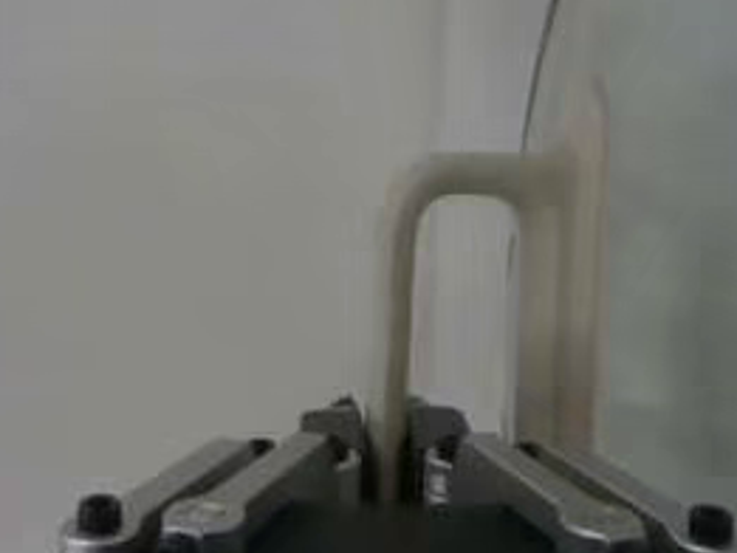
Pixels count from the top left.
If I'm looking through this camera, how far away is pixel x=385, y=125?
About 22.9in
At what distance from the camera does pixel x=170, y=227 appear?
About 22.6in
distance from pixel x=385, y=125 to pixel x=170, y=227?
About 5.8in
What distance separates pixel x=309, y=260 from pixel x=427, y=125?
About 4.5in
